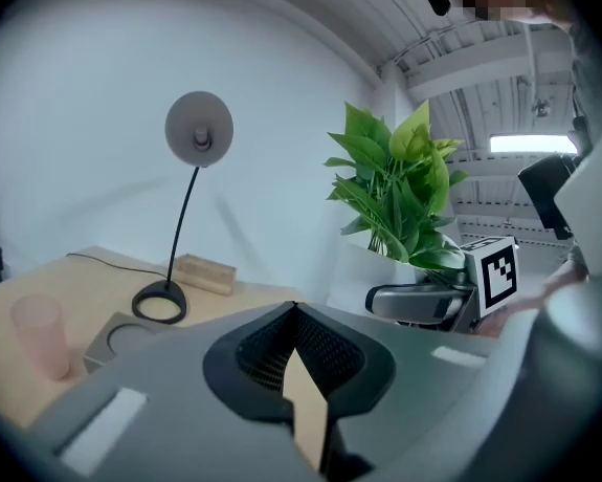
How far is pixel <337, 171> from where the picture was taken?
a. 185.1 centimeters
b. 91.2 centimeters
b
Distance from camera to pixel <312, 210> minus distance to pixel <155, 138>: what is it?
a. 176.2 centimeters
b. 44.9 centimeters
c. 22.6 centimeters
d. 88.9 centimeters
b
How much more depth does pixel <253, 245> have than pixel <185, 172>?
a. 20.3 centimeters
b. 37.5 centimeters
a
